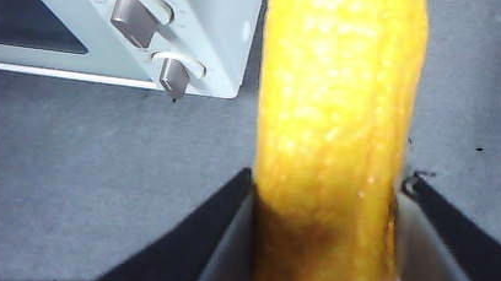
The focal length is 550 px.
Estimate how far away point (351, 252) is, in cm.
11.1
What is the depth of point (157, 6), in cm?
30.8
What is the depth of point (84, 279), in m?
0.398
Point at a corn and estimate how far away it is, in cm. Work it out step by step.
Position in the image: (346, 16)
Edge pixels: (260, 97), (411, 109)
Apparent size = √((411 − 260)² + (109 − 97)²) = 151 px
True size ≈ 3.1 cm
Depth = focal length × true size ÷ apparent size = 550 × 3.1 ÷ 151 = 11.3 cm
